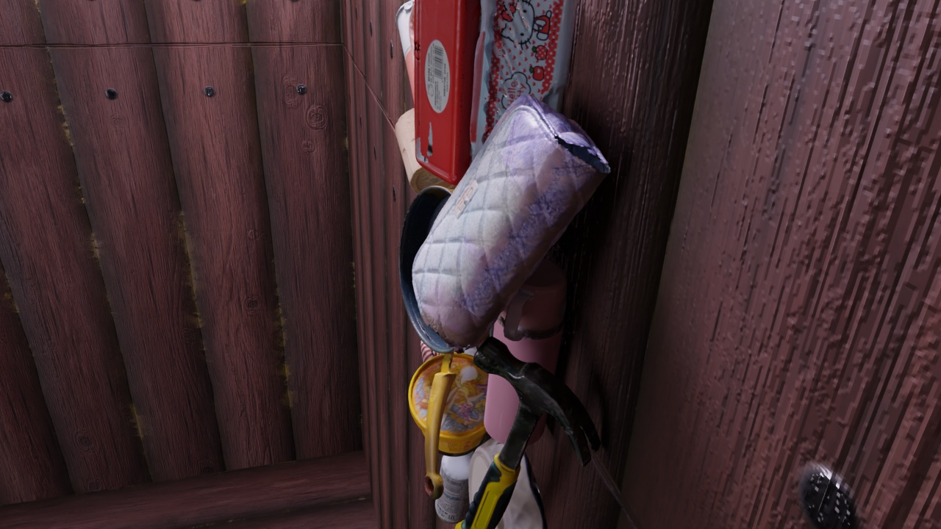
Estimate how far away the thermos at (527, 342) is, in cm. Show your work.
Opposite edges: (549, 260), (499, 442)
Real size parallel to the image plane ~ 18.1 cm
Size in pixels = sqrt((549 - 499)**2 + (442 - 260)**2) = 189 px
Focal length ~ 670 px
Depth = focal length * real size / size in pixels = 670 * 18.1 / 189 = 64.2 cm
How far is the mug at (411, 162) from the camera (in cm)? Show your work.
Opposite edges: (408, 110), (450, 190)
Real size parallel to the image plane ~ 13.2 cm
Size in pixels = sqrt((450 - 408)**2 + (190 - 110)**2) = 90 px
Depth = focal length * real size / size in pixels = 670 * 13.2 / 90 = 98.3 cm
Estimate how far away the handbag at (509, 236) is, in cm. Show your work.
Opposite edges: (575, 122), (424, 322)
Real size parallel to the image plane ~ 20.8 cm
Size in pixels = sqrt((575 - 424)**2 + (322 - 122)**2) = 251 px
Depth = focal length * real size / size in pixels = 670 * 20.8 / 251 = 55.5 cm
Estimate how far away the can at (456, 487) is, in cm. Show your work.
Opposite edges: (455, 456), (449, 523)
Real size parallel to the image plane ~ 10.6 cm
Size in pixels = sqrt((455 - 449)**2 + (523 - 456)**2) = 67 px
Depth = focal length * real size / size in pixels = 670 * 10.6 / 67 = 106.0 cm
